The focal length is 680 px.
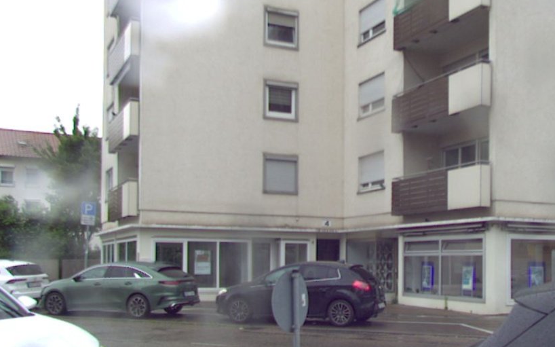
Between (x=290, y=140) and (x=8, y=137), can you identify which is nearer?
(x=290, y=140)

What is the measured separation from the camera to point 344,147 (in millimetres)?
27057

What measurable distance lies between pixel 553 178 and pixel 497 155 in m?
2.15

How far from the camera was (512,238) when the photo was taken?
18552 millimetres

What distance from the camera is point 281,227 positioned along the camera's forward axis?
1018 inches

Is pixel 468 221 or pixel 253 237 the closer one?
pixel 468 221

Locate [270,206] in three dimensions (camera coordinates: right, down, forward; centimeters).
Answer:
(-24, 120, 2571)

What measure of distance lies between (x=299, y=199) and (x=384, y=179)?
3684 mm

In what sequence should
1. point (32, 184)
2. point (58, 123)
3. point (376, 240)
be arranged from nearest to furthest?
point (376, 240) → point (58, 123) → point (32, 184)

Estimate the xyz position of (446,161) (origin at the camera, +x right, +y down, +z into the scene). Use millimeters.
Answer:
(5992, -428, 23645)

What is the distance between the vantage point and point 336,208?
87.9 feet

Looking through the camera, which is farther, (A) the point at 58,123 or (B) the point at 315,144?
(A) the point at 58,123

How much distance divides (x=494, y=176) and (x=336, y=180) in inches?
359

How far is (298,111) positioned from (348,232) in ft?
16.4

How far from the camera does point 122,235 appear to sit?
26790 millimetres

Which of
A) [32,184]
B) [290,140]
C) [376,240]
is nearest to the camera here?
[376,240]

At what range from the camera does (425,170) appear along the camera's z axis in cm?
2331

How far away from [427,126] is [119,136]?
43.4ft

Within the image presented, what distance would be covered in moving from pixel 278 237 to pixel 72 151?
18.0m

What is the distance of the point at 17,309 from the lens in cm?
548

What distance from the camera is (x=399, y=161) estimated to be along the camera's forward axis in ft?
76.1

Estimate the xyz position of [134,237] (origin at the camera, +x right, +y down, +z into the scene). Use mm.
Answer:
(-5068, 2229, 24489)

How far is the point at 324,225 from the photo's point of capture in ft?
87.1
